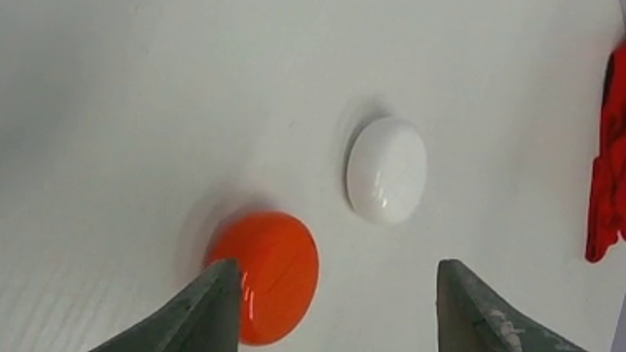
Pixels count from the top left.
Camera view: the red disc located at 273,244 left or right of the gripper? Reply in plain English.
To reach the red disc located at 273,244, the hand has to go left.

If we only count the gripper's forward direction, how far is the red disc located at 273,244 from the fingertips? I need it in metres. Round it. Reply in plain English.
The axial distance from the jaws to the red disc located at 273,244 is 0.05 metres.

